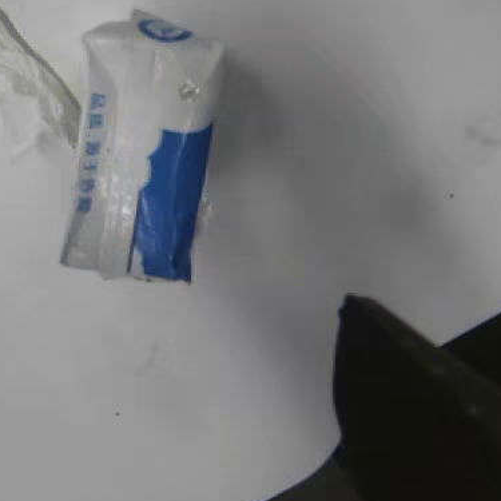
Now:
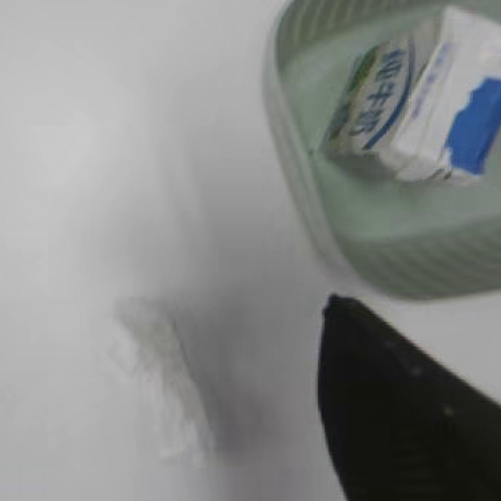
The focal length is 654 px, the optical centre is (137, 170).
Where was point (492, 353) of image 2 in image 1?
out of view
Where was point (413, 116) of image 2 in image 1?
out of view
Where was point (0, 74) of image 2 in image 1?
out of view
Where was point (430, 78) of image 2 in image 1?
out of view
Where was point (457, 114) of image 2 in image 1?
out of view
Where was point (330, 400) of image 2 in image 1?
on the gripper
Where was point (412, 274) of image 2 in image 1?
out of view
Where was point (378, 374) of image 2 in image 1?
on the gripper
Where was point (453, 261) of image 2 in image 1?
out of view
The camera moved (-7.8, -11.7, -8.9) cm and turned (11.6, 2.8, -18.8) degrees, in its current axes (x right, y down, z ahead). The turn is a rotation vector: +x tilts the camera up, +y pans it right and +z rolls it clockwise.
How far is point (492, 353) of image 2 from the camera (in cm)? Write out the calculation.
Match in image 1: out of view, so can't triangulate
Estimated depth ≈ 36.1 cm
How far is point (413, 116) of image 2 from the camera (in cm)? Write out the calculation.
Match in image 1: out of view, so can't triangulate
Estimated depth ≈ 26.8 cm
